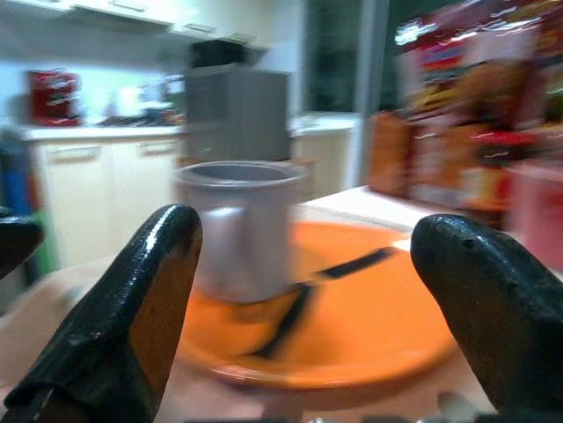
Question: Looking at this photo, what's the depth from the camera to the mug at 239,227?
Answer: 19.9 cm

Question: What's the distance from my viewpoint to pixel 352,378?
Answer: 15.6 cm

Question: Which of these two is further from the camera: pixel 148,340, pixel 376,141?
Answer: pixel 376,141

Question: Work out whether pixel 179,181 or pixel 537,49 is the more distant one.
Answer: pixel 537,49

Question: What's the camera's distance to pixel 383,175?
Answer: 55.3 cm

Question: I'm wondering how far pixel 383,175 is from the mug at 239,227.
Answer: 40.5 cm

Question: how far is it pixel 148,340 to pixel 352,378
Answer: 11.8 cm

